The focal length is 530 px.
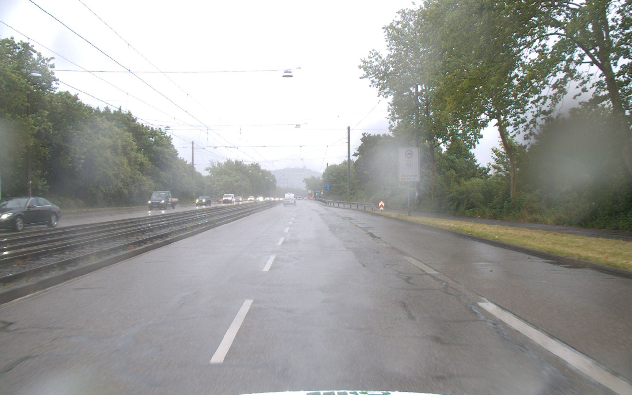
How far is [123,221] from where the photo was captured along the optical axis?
31.3 meters

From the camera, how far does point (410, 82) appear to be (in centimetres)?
4361

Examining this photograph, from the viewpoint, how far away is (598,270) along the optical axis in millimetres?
11683

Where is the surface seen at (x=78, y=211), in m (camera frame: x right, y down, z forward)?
(-26.15, 1.71, 57.29)

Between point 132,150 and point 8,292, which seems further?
point 132,150

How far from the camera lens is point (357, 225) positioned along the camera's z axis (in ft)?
89.7

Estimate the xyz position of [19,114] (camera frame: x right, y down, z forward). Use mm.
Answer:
(-27933, -7088, 49245)

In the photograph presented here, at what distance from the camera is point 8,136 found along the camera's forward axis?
137 feet

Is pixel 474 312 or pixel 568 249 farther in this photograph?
pixel 568 249

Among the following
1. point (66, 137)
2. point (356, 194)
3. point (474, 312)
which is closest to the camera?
point (474, 312)

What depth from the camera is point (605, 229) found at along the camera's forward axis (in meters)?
23.1

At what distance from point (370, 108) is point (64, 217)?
2102 cm

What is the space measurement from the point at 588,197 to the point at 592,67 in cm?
794

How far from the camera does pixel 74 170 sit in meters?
56.8

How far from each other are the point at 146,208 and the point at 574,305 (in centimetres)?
7683

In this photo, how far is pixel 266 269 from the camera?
11.2 meters

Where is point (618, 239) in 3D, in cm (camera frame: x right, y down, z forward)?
(1015, 147, 1812)

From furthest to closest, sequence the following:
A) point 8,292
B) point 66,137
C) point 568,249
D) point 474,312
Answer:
point 66,137 → point 568,249 → point 8,292 → point 474,312

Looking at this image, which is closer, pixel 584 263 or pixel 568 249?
pixel 584 263

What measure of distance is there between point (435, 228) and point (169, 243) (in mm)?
13864

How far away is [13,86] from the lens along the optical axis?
4101 cm

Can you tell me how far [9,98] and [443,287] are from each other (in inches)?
1715

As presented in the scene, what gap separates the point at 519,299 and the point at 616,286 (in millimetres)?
2619
